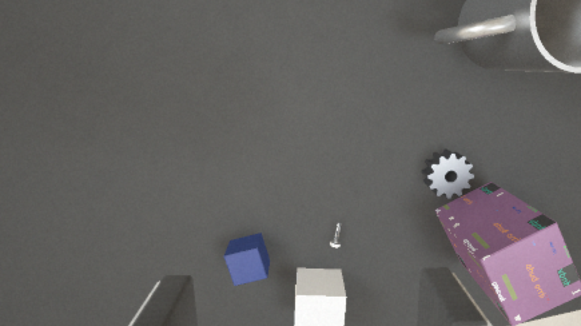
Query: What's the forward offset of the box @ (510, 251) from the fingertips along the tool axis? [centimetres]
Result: ~11.9 centimetres
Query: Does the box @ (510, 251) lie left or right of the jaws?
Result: Right
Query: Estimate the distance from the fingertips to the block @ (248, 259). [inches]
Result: ~8.1 inches
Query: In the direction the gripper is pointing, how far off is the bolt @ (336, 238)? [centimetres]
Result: ~20.4 centimetres
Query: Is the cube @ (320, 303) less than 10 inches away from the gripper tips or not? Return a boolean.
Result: True
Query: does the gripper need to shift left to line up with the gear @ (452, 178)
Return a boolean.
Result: False
